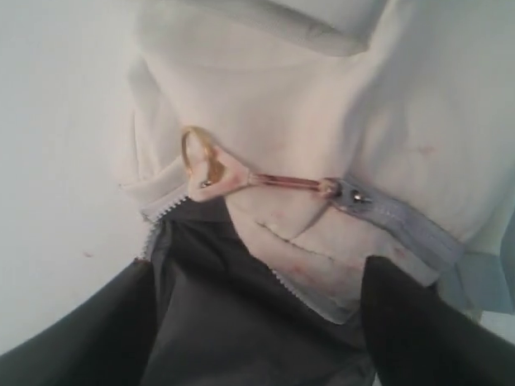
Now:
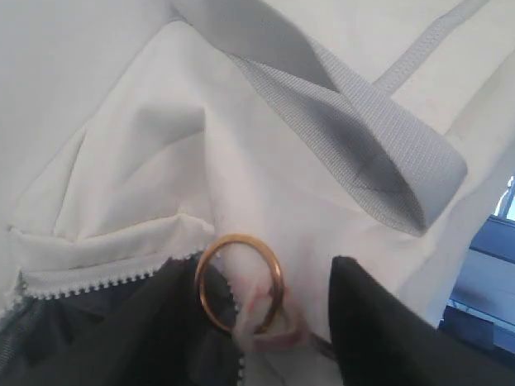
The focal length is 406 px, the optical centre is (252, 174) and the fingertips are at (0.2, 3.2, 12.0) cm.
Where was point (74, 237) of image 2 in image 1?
[151, 176]
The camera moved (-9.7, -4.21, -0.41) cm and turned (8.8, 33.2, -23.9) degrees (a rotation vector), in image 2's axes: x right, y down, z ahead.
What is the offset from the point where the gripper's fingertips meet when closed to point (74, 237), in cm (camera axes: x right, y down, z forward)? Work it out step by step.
Same point in image 1: (151, 176)
Lens distortion: small
With the camera's turn undone = (151, 176) rotated by (-8.8, -33.2, 23.9) degrees = (-181, 130)
Parallax in x = -181 - 74 = -255 px
Pixels from centre = -181 - 252 = -433 px
Depth = (focal length * move right - pixels from centre * move ahead) / parallax = (406 * (-9.7) - (-433) * (-0.41)) / (-255) = (-3938.2 - 177.53) / (-255) = -4115.73 / (-255) = 16.1 cm
Right of the camera = (x - centre x) * depth / focal length = (74 - 252) * 16.1 / 406 = -7.1 cm
Down from the camera = (y - centre y) * depth / focal length = (237 - 174) * 16.1 / 406 = 2.5 cm
From the fingertips = (right, down, depth) - fingertips = (-7.1, 2.5, 16.1) - (0.2, 3.2, 12.0) = (-7.3, -0.7, 4.1) cm
If I closed now, would that point be between the fingertips? no
